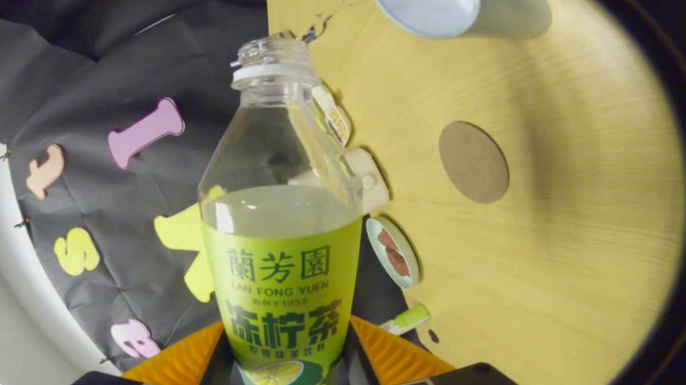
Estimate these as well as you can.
Is the bottle at pixel (281, 237) or is the coaster at pixel (473, 162) the farther one from the camera?
That's the coaster.
Is the point at (505, 249) or is the point at (327, 321) the farther one from the camera?
That's the point at (505, 249).
Is the point at (301, 70) or is the point at (348, 134) the farther one from the camera?
That's the point at (348, 134).
Is the point at (374, 164) or is the point at (421, 181) the farther one from the camera?
That's the point at (374, 164).
Camera-to-point at (397, 289) range?
It's roughly 32.5 in from the lens.
Measure the bottle at pixel (281, 237) to the coaster at pixel (473, 162), straight line.
Close to 11.7 in.
